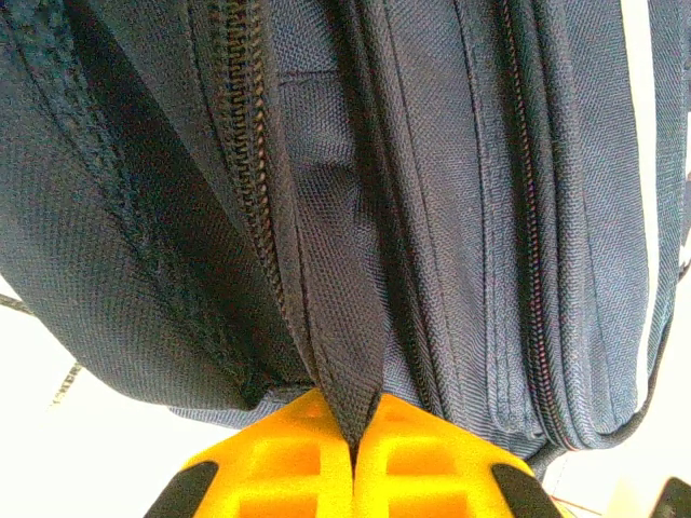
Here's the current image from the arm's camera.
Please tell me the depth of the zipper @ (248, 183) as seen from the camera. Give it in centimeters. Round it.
around 7 centimeters
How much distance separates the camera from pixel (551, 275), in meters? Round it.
around 0.11 meters
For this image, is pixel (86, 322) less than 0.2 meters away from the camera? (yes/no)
yes
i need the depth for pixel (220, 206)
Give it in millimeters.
around 88 millimeters
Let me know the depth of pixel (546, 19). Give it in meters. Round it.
around 0.10 meters
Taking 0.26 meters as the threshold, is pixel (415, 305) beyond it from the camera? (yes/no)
no
